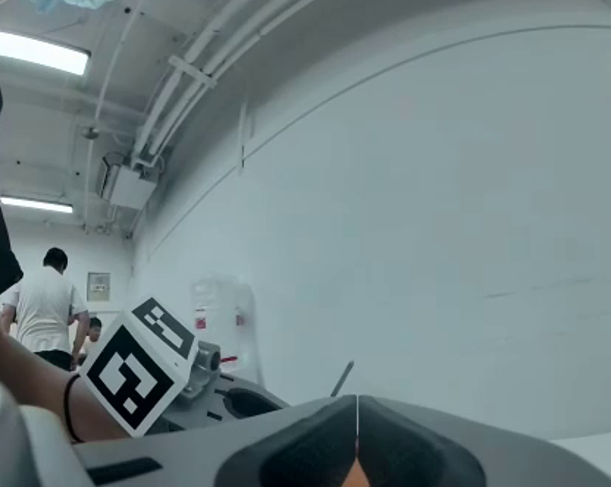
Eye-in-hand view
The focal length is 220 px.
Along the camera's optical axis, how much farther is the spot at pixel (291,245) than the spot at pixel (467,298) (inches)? That's about 20.8 inches.
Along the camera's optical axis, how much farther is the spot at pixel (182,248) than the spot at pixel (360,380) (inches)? That's about 53.0 inches.
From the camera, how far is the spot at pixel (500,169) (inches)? The camera is 20.5 inches from the spot at pixel (500,169).
